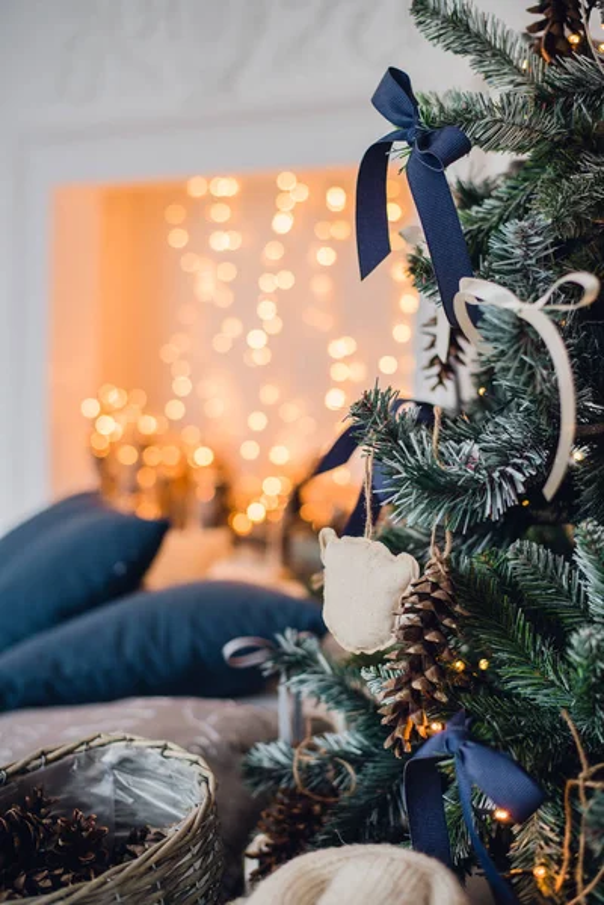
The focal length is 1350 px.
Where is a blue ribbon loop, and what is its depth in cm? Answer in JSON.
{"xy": [420, 187], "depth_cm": 79.4}
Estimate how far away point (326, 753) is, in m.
0.937
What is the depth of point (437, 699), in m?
0.764
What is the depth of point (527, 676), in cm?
76.3
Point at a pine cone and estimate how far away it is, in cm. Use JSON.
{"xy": [420, 655], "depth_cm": 76.6}
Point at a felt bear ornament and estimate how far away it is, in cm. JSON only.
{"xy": [363, 590], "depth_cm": 79.7}
